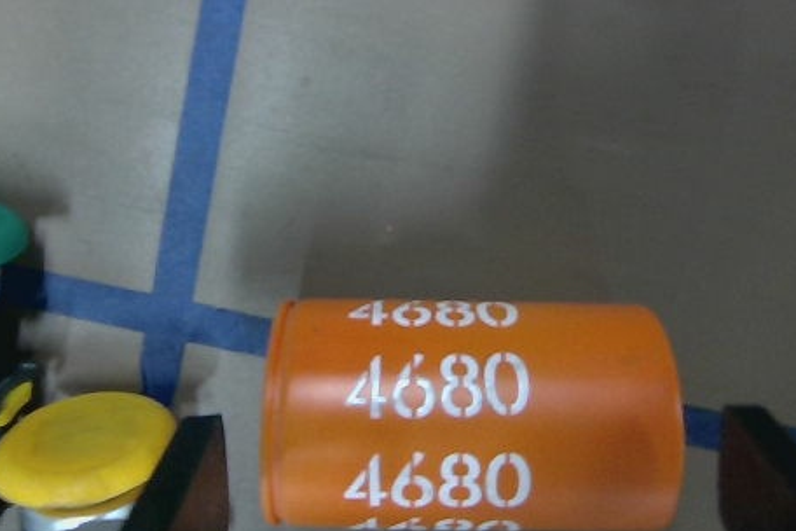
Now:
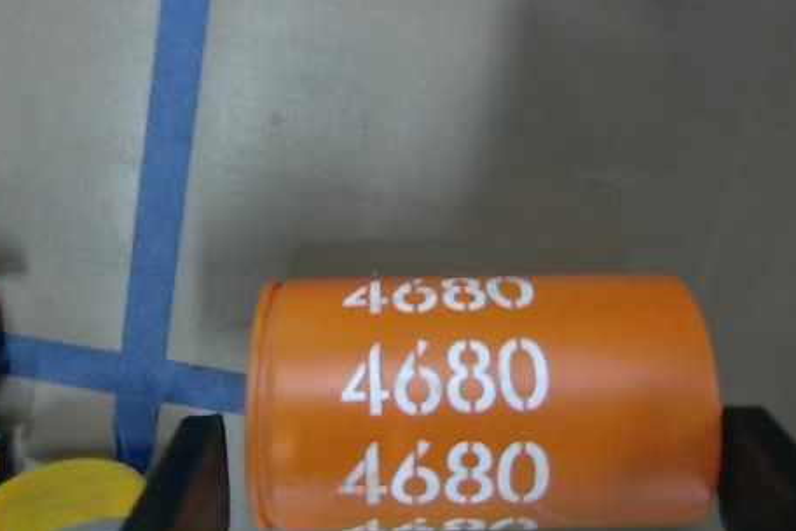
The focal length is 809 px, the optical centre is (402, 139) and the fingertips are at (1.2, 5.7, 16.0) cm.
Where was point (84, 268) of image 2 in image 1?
[122, 212]
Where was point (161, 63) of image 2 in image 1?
[204, 25]
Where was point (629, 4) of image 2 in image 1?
out of view
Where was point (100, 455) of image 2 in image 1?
[127, 388]
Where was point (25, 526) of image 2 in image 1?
[58, 444]
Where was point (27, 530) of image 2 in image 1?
[60, 447]
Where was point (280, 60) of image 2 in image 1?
[312, 26]
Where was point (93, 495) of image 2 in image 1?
[120, 420]
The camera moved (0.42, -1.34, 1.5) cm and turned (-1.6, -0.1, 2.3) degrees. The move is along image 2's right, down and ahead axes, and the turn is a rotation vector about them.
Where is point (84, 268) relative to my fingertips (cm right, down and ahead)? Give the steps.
Same point in image 1: (122, 212)
Lens distortion: small
Without the rotation = (122, 212) rotated by (1.6, 0.1, -2.3) degrees = (127, 200)
Shift in y = 200 - 268 = -68 px
Pixels from centre = 200 - 139 = 61 px
Depth = (focal length * move down - pixels from centre * move ahead) / shift = (809 * (-1.34) - 61 * 1.5) / (-68) = (-1084.06 - 91.5) / (-68) = -1175.56 / (-68) = 17.3 cm
Right of the camera = (x - centre x) * depth / focal length = (84 - 402) * 17.3 / 809 = -6.8 cm
Down from the camera = (y - centre y) * depth / focal length = (268 - 139) * 17.3 / 809 = 2.8 cm
From the fingertips = (right, down, depth) - fingertips = (-6.8, 2.8, 17.3) - (1.2, 5.7, 16.0) = (-8.0, -2.9, 1.3) cm
Is that point where the fingertips would close? no
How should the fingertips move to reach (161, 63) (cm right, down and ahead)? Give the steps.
Same point in image 1: (204, 25)
Lens distortion: small
Without the rotation = (204, 25) rotated by (1.6, 0.1, -2.3) degrees = (200, 10)
Shift in y = 10 - 63 = -53 px
Pixels from centre = 10 - 139 = -129 px
Depth = (focal length * move down - pixels from centre * move ahead) / shift = (809 * (-1.34) - (-129) * 1.5) / (-53) = (-1084.06 - (-193.5)) / (-53) = -890.56 / (-53) = 16.8 cm
Right of the camera = (x - centre x) * depth / focal length = (161 - 402) * 16.8 / 809 = -5.0 cm
Down from the camera = (y - centre y) * depth / focal length = (63 - 139) * 16.8 / 809 = -1.6 cm
From the fingertips = (right, down, depth) - fingertips = (-5.0, -1.6, 16.8) - (1.2, 5.7, 16.0) = (-6.2, -7.3, 0.8) cm
Is that point where the fingertips would close? no
